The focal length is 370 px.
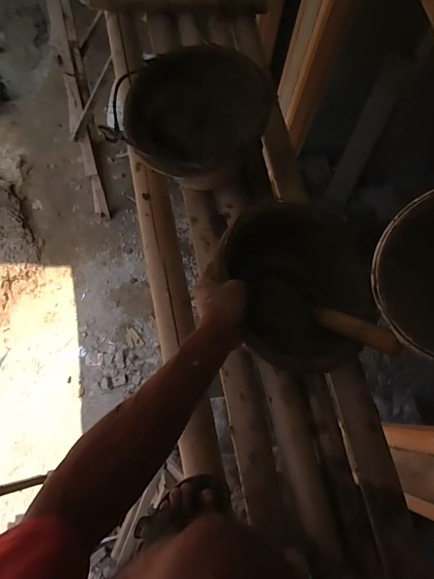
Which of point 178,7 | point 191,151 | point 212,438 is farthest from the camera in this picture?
point 178,7

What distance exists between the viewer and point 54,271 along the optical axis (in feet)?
8.877

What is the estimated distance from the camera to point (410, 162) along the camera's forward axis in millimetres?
2269

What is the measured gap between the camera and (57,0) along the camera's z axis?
168.9 centimetres

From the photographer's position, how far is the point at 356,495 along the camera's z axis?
602 millimetres

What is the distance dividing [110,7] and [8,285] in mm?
2213

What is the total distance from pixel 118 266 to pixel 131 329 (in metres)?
0.506

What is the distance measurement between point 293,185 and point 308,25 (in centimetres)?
88.3

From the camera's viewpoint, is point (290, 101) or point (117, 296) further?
point (117, 296)

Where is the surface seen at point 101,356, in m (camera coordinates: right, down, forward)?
(-0.795, 0.463, 2.537)

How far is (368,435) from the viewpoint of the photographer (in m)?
0.656

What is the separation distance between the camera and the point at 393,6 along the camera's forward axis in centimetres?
207.2

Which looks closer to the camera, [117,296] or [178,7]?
[178,7]

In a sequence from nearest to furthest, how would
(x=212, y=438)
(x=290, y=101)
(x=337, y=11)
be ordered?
(x=212, y=438) → (x=337, y=11) → (x=290, y=101)

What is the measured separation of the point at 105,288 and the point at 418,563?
2445mm

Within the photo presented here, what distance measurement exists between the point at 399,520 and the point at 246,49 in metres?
1.088

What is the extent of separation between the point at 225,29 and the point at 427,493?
1241 millimetres

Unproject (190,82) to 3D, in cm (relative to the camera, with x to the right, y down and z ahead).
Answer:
(-4.8, -37.1, 66.0)

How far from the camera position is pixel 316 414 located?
0.643m

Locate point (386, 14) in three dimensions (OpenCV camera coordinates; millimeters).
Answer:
(972, -1580, 2112)

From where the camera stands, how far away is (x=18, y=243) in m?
2.620

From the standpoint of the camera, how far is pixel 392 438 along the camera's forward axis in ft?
3.381

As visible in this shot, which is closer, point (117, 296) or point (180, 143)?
point (180, 143)
